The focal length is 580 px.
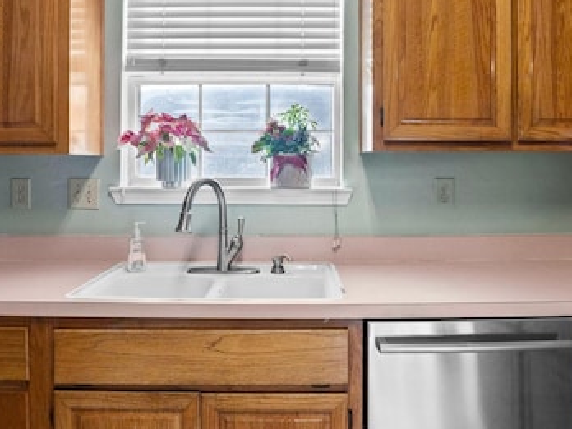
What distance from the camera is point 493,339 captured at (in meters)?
1.57

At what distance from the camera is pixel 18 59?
1.88m

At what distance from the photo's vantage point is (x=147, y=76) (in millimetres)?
2204

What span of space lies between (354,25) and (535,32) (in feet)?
2.14

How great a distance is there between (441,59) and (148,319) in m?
1.18

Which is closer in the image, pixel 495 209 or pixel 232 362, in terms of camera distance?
pixel 232 362

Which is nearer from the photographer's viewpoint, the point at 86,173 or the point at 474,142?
the point at 474,142

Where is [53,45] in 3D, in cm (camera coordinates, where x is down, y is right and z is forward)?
(-55, -75, 185)

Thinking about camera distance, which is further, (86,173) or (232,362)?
(86,173)

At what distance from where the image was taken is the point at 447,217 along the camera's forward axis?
221 cm

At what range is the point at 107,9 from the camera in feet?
7.10

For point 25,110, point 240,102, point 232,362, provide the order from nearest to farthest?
point 232,362
point 25,110
point 240,102

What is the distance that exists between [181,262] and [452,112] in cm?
111

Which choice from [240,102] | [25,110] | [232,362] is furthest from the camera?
[240,102]

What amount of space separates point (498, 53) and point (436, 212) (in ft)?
2.15

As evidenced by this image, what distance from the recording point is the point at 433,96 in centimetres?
183

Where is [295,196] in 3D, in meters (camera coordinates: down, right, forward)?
(-0.07, 0.04, 2.19)

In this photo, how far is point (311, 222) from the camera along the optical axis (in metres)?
2.21

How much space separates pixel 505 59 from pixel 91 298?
4.72ft

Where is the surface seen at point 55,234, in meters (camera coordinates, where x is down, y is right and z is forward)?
(0.07, -0.88, 2.24)

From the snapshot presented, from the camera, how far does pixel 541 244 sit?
2192 millimetres

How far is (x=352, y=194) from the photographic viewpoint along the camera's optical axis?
7.23 ft

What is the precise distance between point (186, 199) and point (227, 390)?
0.66 meters
